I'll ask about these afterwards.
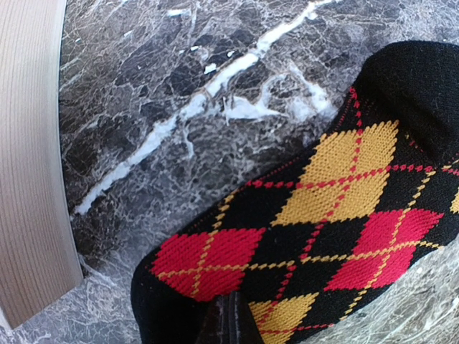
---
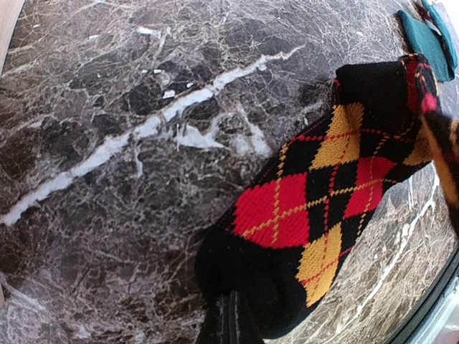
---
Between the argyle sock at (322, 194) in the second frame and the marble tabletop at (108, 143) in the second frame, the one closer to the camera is the marble tabletop.
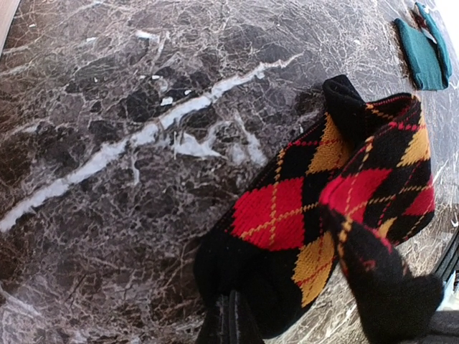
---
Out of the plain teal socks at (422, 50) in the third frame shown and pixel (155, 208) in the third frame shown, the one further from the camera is the plain teal socks at (422, 50) in the third frame shown.
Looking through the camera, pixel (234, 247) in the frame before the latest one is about ten centimetres away.
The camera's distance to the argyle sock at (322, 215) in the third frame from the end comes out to nine centimetres.
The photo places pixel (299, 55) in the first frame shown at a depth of nine centimetres.
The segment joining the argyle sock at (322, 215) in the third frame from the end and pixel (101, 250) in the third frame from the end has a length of ten centimetres.
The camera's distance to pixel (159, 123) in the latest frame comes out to ten centimetres.
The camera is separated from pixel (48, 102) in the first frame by nine centimetres.
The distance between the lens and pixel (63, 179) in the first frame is ten centimetres.
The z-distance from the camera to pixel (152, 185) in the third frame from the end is ten centimetres.
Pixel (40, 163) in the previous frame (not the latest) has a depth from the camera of eight centimetres.
